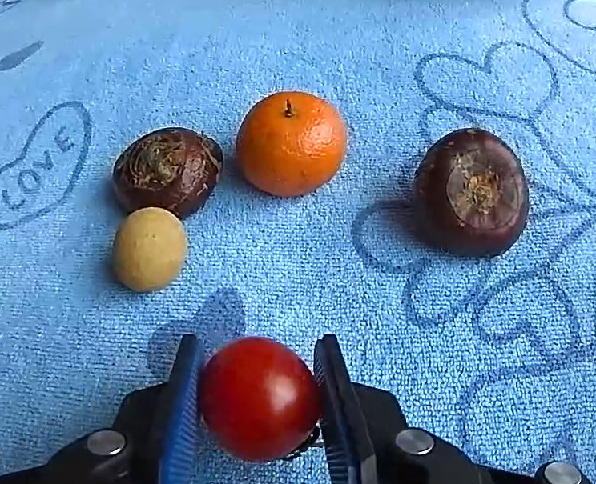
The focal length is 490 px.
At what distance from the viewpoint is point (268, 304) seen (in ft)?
0.513

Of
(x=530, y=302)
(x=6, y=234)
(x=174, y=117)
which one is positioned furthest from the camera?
(x=174, y=117)

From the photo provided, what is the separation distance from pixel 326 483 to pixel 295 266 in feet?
0.237

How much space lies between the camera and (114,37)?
270mm

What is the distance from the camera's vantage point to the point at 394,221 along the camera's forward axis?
172 millimetres

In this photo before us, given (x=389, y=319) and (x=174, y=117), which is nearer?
(x=389, y=319)

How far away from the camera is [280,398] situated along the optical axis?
10.0 cm

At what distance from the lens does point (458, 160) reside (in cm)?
15.2

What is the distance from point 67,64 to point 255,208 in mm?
170

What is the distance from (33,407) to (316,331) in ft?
0.313

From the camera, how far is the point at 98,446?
0.236 feet

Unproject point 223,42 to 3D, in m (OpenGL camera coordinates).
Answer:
(-0.039, 0.109, -0.250)

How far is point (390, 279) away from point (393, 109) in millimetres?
86

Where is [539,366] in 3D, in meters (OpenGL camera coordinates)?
(0.074, -0.038, -0.133)

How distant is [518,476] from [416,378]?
64 millimetres

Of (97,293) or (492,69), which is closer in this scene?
(97,293)

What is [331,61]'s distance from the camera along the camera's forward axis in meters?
0.231

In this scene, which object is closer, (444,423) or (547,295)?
(444,423)

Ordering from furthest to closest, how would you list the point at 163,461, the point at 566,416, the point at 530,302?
the point at 530,302
the point at 566,416
the point at 163,461

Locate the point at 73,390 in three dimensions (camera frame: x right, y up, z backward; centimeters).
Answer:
(-7.1, -4.8, -14.1)

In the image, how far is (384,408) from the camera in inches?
3.56

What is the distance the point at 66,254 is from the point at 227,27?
6.38 inches

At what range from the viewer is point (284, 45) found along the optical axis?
0.243 m
